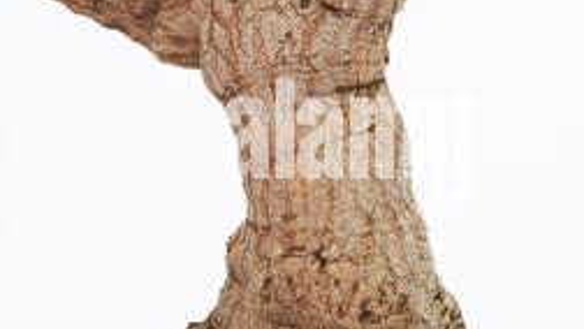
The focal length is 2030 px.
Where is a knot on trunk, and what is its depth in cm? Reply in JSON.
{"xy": [334, 297], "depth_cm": 60.7}
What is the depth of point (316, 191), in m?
0.60
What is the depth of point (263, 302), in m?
0.62
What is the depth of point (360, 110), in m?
0.61
